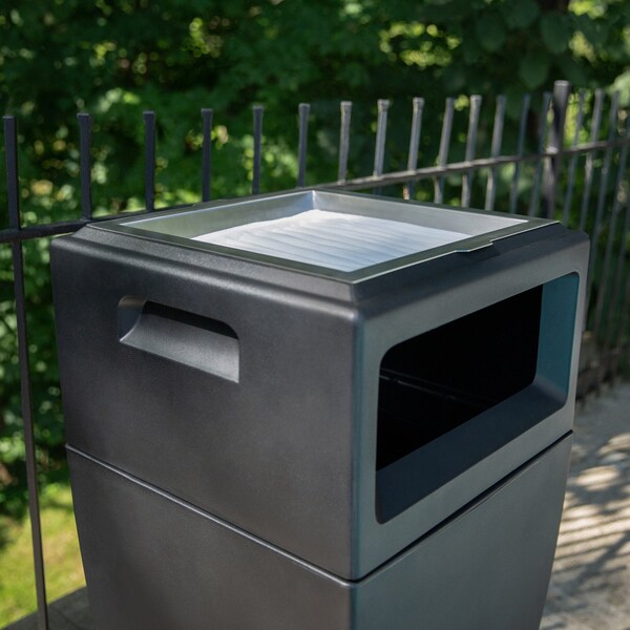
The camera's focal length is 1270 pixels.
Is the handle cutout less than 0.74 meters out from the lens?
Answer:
no
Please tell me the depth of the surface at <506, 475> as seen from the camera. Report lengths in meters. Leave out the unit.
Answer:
1.61
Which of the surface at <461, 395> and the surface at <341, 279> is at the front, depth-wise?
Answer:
surface at <341, 279>
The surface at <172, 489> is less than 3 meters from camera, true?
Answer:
yes
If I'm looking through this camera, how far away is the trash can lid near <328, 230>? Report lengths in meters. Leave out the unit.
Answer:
1.68
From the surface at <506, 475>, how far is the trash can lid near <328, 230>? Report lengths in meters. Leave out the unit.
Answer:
0.39
